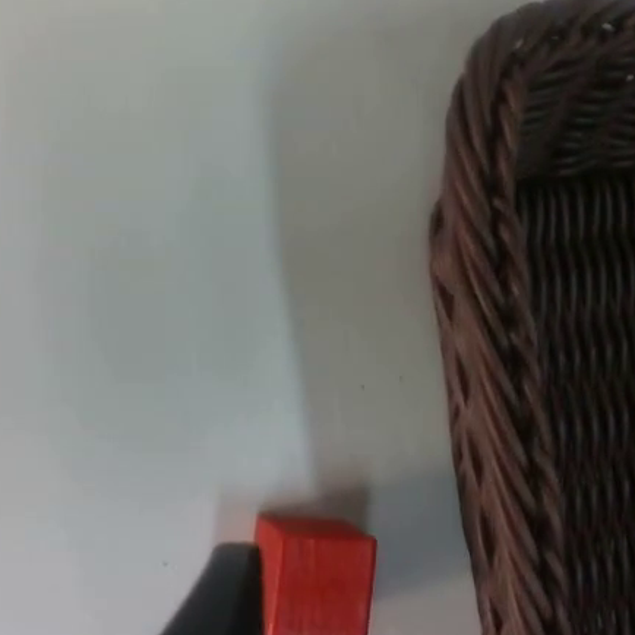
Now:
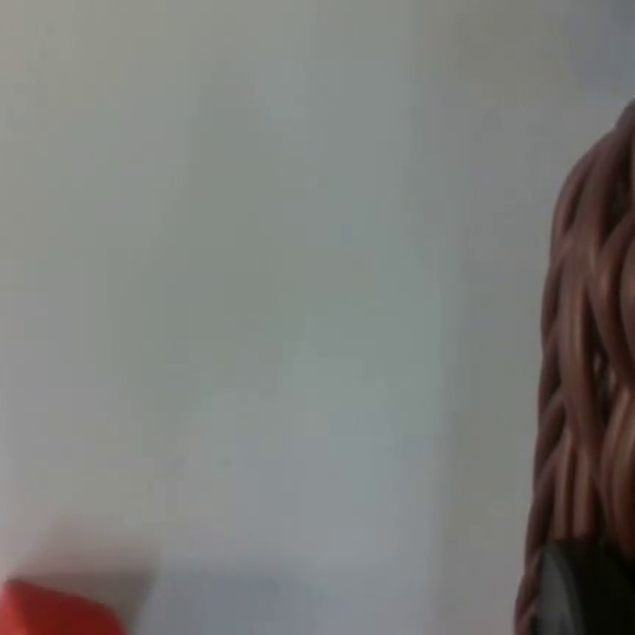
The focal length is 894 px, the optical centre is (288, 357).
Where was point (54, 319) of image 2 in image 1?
[232, 301]
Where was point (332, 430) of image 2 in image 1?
hidden
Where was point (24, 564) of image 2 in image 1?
[266, 500]
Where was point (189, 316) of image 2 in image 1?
[333, 270]
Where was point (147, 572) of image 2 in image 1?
[363, 487]
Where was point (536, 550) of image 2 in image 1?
on the gripper
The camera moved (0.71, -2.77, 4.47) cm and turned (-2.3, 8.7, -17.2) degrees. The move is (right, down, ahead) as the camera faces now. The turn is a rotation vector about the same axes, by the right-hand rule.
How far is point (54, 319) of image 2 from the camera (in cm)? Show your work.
In image 1: (232, 301)
Lens distortion: small
With the camera's turn undone = (232, 301) rotated by (2.3, -8.7, 17.2) degrees = (120, 229)
Parallax in y = 229 - 319 = -90 px
Pixels from centre = 229 - 357 = -128 px
Depth = (focal length * move down - pixels from centre * move ahead) / parallax = (894 * (-2.77) - (-128) * 4.47) / (-90) = (-2476.38 - (-572.16)) / (-90) = -1904.22 / (-90) = 21.2 cm
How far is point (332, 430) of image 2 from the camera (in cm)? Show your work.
In image 1: hidden, so can't triangulate
Depth by eye: about 25.0 cm
